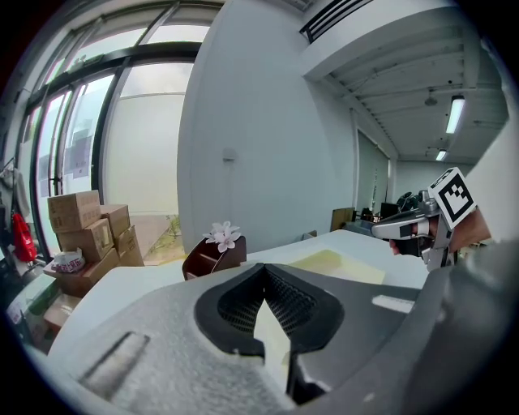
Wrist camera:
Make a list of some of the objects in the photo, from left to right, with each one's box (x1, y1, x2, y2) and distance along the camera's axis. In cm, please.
1. white flower: [203, 221, 241, 253]; 29.7 cm
2. yellow paper sheet: [288, 250, 385, 285]; 35.7 cm
3. cardboard box: [330, 208, 354, 232]; 155.1 cm

